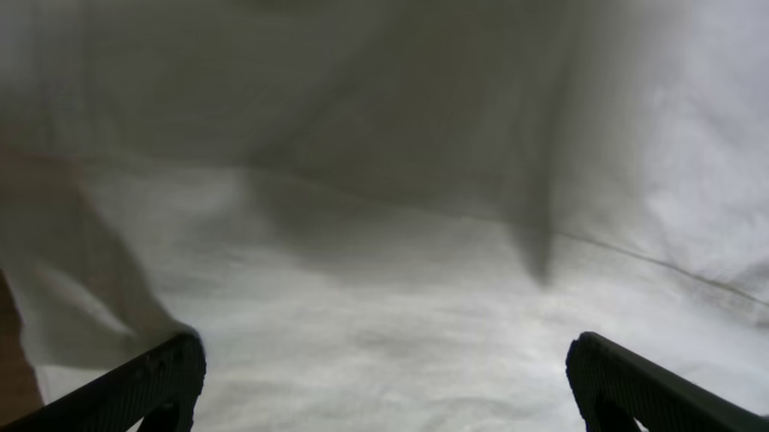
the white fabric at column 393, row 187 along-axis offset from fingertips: 1.5 cm
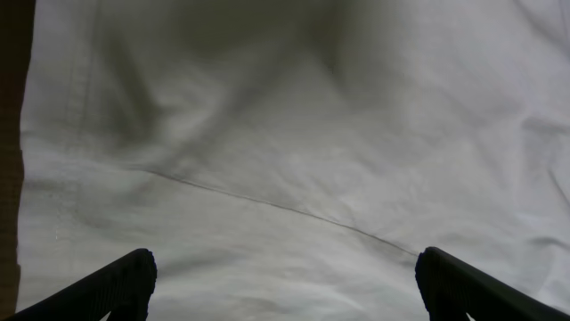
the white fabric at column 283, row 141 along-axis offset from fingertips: 7.2 cm
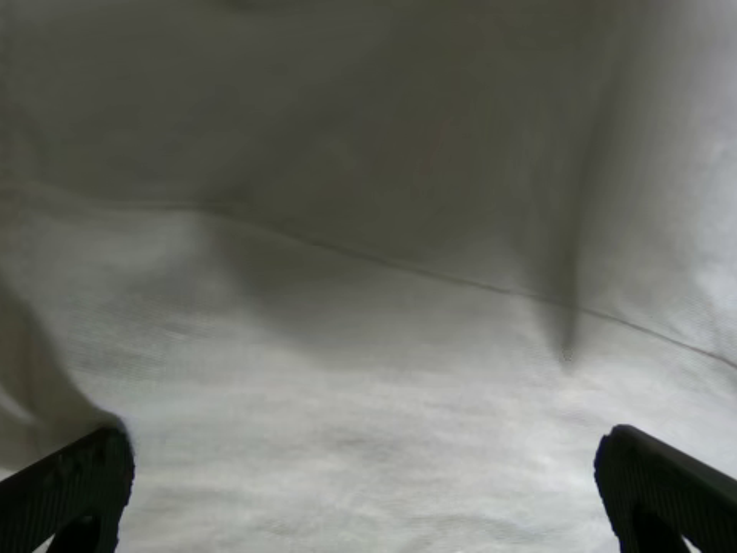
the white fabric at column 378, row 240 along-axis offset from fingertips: 1.5 cm
